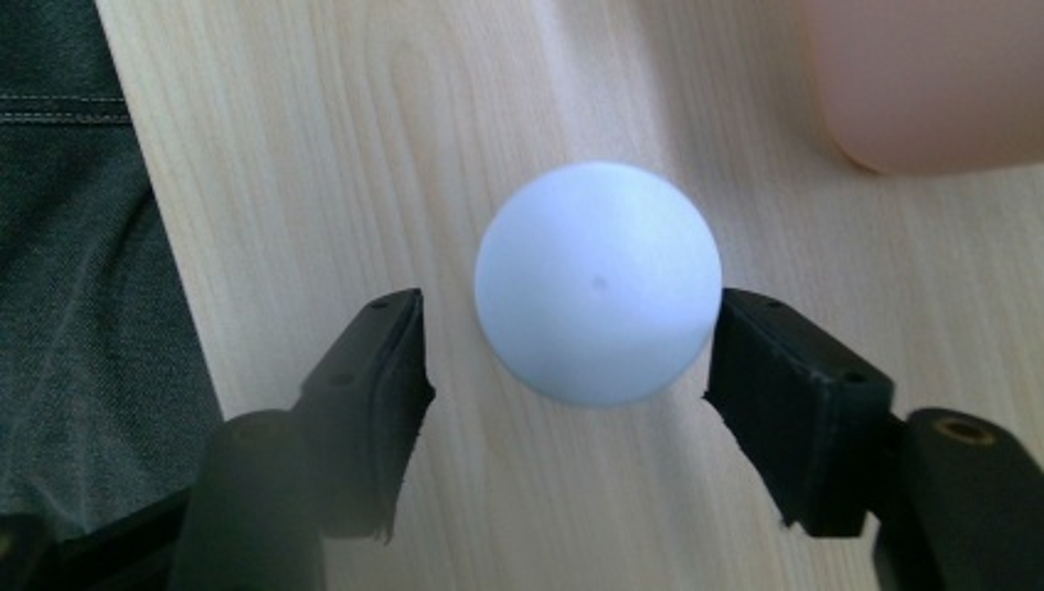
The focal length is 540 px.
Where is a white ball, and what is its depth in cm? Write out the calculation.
Pixel: (599, 264)
Endpoints: (476, 284), (720, 284)
Size in the image = 720 − 476 = 244 px
Physical size ≈ 4.0 cm
Distance from the camera = focal length × physical size ÷ size in the image = 540 × 4.0 ÷ 244 = 8.9 cm
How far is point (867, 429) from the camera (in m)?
0.07
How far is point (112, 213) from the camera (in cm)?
21.2
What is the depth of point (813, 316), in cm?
14.2
